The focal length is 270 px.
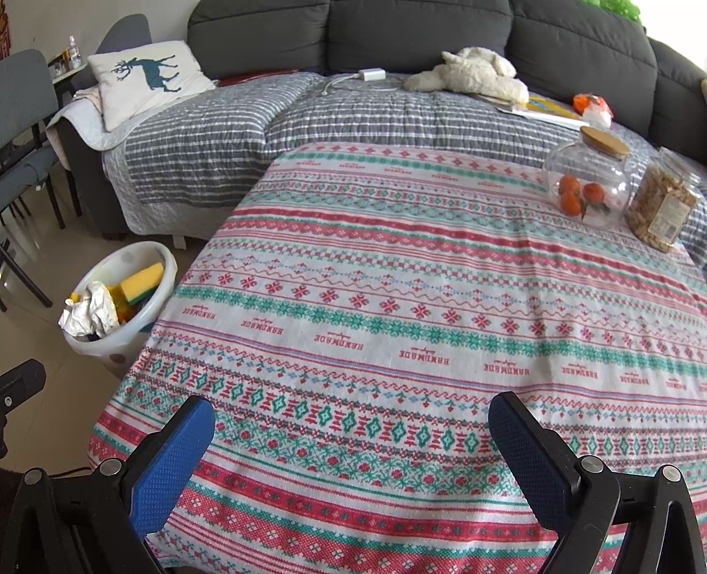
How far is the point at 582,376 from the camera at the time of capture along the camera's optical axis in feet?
0.710

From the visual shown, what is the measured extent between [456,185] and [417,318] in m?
0.232

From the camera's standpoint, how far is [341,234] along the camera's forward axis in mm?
352

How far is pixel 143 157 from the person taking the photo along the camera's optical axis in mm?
615

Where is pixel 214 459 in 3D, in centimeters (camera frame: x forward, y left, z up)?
(18.3, 10.3, -12.7)

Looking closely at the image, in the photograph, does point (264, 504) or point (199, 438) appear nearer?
point (199, 438)

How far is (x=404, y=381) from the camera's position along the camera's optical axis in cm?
23.3

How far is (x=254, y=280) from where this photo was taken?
0.316 meters

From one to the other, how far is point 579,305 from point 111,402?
502 mm

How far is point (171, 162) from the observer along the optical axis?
61.9 cm

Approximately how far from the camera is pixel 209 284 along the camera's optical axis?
1.023ft

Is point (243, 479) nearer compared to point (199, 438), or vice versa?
point (199, 438)

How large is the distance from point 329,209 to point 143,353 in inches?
11.20

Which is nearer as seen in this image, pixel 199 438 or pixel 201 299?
pixel 199 438

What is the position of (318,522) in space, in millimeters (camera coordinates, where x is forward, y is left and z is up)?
(156, 22, -154)

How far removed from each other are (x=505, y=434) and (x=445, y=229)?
0.290m

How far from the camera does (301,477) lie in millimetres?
180
